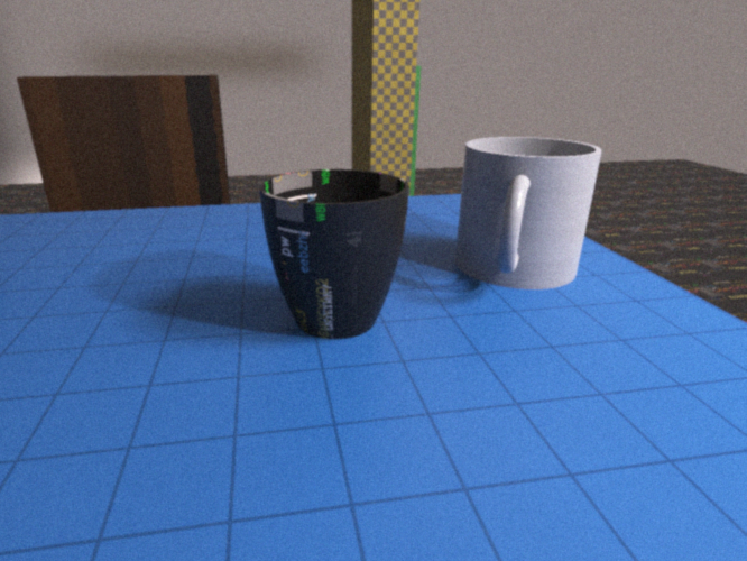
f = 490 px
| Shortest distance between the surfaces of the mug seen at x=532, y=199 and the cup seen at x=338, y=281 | 5.7 cm |
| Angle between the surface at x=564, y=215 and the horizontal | 90 degrees |
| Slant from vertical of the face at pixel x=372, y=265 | 9 degrees |
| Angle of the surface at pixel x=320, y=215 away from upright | 1 degree |
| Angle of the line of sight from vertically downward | 66 degrees |
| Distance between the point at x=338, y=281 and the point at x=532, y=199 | 13.8 cm |
